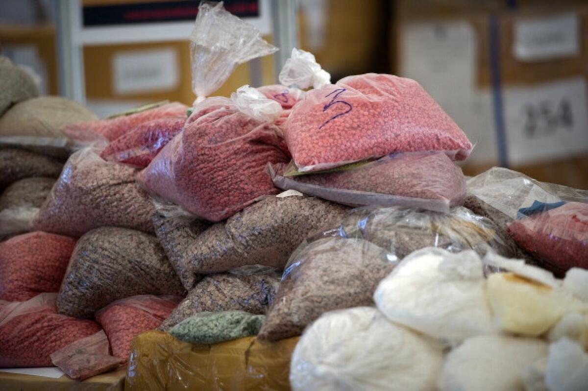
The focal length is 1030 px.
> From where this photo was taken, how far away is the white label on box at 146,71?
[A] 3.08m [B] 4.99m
A
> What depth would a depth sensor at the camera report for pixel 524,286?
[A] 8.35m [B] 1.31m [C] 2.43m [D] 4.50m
B
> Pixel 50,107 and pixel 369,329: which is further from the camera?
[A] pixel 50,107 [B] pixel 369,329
A
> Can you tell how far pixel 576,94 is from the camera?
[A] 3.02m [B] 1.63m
A
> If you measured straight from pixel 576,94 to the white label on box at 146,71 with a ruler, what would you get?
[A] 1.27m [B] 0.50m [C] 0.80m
A
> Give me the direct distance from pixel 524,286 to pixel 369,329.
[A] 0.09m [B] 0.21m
B
